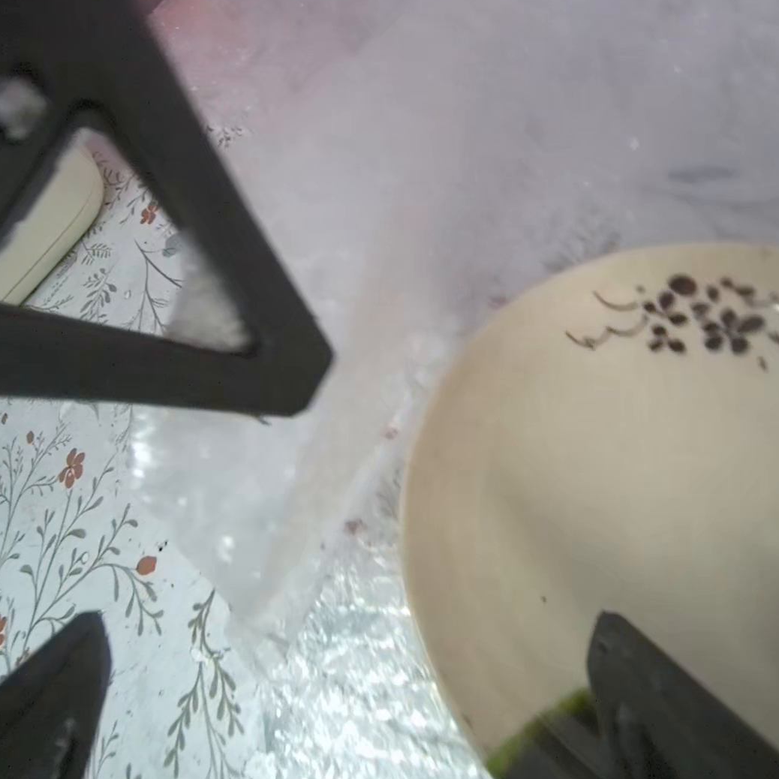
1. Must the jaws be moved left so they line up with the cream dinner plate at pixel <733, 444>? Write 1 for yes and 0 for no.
0
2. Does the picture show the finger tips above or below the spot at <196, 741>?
above
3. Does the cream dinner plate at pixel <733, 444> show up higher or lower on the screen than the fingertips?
higher
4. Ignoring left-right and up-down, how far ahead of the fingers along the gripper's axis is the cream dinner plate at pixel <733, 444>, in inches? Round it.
2
